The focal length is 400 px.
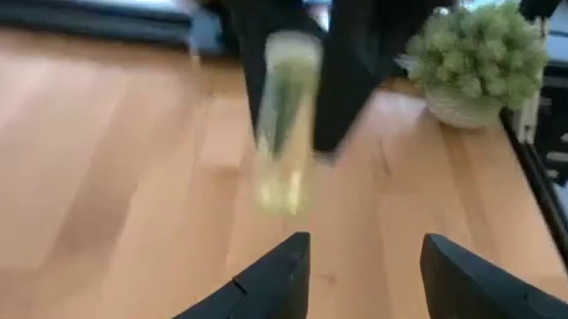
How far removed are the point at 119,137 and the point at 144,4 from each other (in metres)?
0.242

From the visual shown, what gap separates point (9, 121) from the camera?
453 millimetres

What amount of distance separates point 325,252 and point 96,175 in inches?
9.19

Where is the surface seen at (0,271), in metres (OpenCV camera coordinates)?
(-0.221, 0.088, 0.336)

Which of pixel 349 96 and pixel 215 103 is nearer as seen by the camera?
pixel 349 96

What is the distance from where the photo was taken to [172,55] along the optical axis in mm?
565

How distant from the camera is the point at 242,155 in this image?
0.444 m

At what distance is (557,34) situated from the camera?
8.782 feet

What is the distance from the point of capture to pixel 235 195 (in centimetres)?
40.6

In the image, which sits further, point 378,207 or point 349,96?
point 378,207

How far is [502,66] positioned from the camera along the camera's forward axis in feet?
1.372

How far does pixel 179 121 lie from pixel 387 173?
24.1 centimetres

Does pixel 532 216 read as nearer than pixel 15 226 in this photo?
No

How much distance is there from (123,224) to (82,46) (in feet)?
0.980

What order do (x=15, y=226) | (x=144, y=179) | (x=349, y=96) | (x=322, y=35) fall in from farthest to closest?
(x=144, y=179) > (x=15, y=226) > (x=322, y=35) > (x=349, y=96)

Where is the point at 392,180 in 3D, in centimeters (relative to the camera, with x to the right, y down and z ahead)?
(12.0, 2.3, 43.5)

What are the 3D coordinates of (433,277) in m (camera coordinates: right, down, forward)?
(0.035, 0.028, 0.090)

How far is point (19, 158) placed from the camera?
41.9 cm

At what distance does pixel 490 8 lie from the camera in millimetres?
434

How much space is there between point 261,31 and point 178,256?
0.791 feet

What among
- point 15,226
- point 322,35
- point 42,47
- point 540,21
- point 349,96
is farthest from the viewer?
point 42,47

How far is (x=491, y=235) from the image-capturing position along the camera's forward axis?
39.2 cm

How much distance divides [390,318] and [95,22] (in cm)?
51.4
